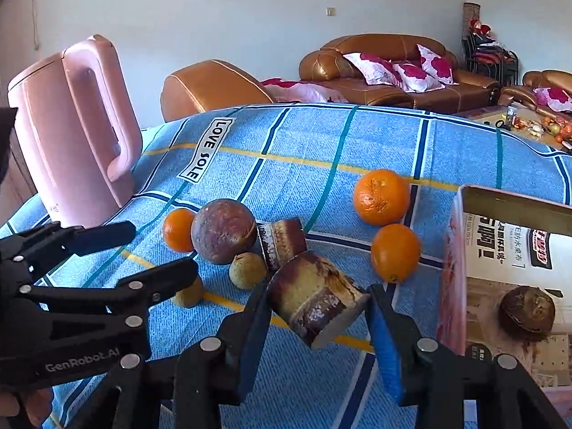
Please work out how wide the large dark brown round fruit at (223, 228) is. 0.05 meters
What distance is the large dark brown round fruit at (223, 228) from the camera at? 0.18 meters
